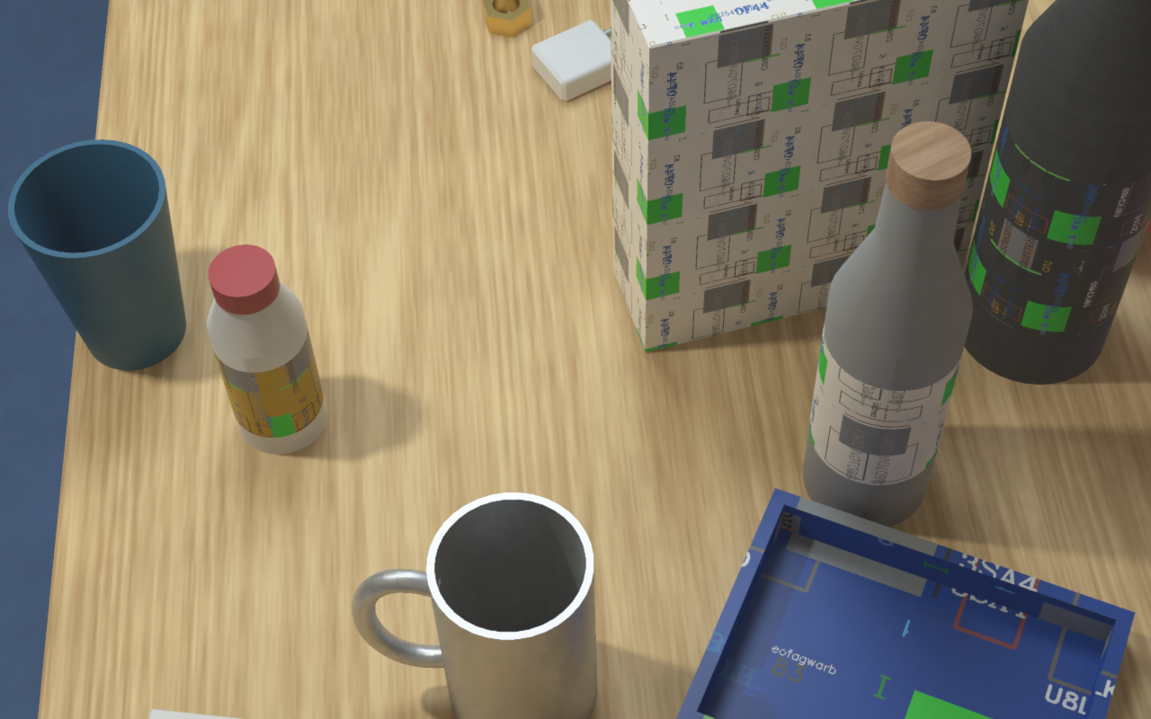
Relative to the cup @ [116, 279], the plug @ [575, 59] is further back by 169 millimeters.
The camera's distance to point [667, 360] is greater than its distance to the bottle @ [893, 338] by 177 millimeters.
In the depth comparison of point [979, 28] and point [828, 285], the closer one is point [979, 28].
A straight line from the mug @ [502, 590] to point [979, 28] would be 324 millimeters long.
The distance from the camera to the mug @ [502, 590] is 785 millimeters.
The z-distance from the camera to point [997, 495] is 853 millimeters.
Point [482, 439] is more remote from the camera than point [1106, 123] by 139 millimeters.
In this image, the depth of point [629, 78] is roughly 787 millimeters.
